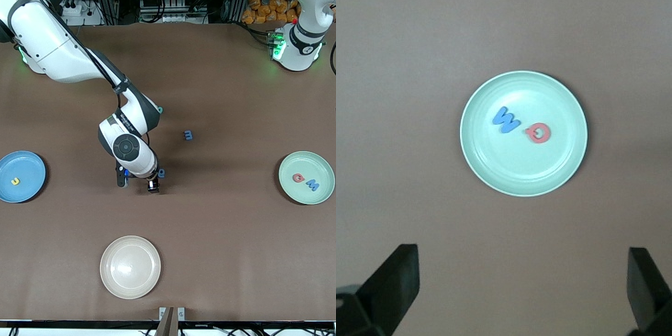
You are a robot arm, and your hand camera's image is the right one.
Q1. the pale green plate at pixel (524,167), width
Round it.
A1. around 0.20 m

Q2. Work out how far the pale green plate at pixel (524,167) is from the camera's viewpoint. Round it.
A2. around 0.58 m

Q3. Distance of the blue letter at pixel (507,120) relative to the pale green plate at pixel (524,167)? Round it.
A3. around 0.08 m

